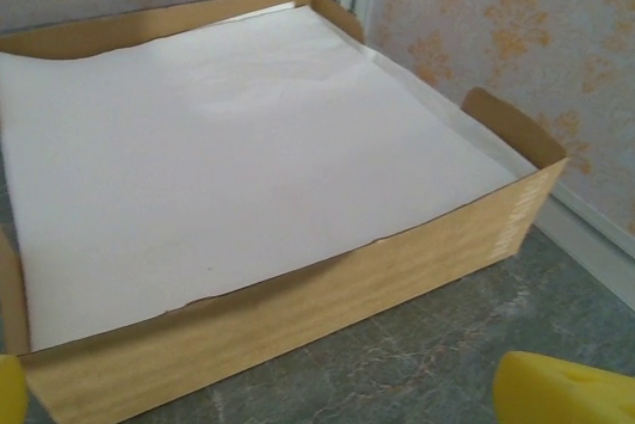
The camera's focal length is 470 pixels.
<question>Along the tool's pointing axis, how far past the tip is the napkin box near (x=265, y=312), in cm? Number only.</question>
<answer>5.3</answer>
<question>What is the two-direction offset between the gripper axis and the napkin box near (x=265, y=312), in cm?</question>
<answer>0.2 to the right, 2.7 down</answer>
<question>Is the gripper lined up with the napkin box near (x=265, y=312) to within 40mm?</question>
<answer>Yep</answer>
